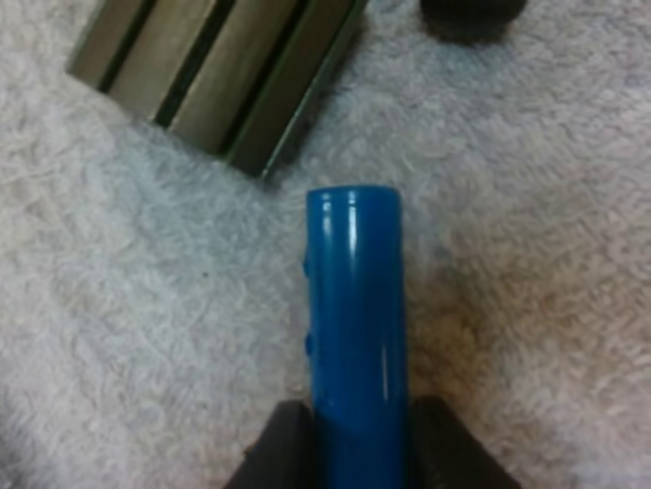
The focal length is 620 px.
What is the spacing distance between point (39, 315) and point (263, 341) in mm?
52

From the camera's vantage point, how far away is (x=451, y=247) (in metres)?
0.122

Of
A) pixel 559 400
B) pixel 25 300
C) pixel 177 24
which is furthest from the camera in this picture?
pixel 25 300

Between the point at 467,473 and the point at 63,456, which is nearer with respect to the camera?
the point at 467,473

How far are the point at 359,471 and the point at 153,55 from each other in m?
0.071

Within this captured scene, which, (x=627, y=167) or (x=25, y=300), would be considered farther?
(x=25, y=300)

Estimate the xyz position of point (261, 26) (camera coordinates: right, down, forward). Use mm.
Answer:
(-12, -37, 100)

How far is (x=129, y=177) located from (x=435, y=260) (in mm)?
69

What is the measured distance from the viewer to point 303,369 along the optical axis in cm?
12.8

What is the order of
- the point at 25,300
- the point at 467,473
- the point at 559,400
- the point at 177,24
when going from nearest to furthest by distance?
the point at 467,473 < the point at 177,24 < the point at 559,400 < the point at 25,300

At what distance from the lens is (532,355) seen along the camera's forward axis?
119 millimetres

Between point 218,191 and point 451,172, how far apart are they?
0.160ft

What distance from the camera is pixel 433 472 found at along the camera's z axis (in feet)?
0.241

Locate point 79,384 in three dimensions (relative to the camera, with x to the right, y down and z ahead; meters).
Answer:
(-0.057, 0.028, 0.137)

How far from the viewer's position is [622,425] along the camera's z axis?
4.56 inches

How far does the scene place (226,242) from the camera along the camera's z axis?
0.431 feet

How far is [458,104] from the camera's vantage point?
12.3cm

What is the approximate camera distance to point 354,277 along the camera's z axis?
0.092m

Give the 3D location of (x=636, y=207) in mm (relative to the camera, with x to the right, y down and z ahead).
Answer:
(55, -9, 116)

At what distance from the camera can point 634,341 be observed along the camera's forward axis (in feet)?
0.380

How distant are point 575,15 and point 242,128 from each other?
67 mm

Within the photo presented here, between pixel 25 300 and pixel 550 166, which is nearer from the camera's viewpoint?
pixel 550 166

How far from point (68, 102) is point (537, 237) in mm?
105
